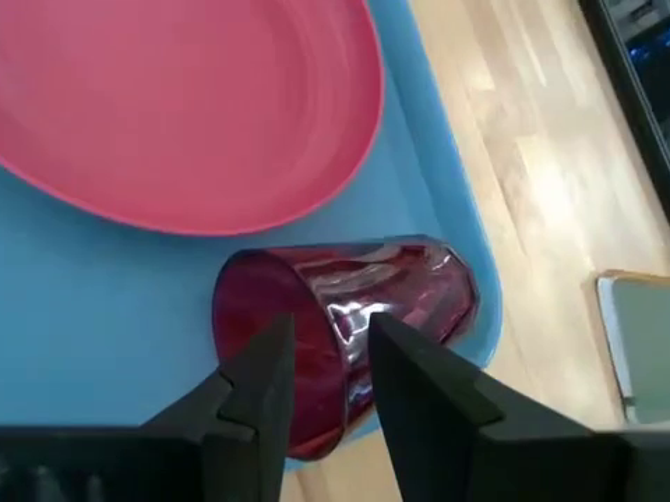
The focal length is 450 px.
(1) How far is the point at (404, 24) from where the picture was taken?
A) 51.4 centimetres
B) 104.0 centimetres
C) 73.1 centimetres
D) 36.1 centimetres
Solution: D
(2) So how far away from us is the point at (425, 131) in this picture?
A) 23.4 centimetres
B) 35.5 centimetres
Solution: B
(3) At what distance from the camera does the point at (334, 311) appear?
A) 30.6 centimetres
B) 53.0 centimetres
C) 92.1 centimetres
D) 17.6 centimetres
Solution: D
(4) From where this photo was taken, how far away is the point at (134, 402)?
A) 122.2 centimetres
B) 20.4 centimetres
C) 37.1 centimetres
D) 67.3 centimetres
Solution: B
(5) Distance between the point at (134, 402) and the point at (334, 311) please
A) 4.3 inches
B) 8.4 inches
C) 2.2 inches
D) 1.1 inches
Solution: A
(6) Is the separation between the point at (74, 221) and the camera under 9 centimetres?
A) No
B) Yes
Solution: A
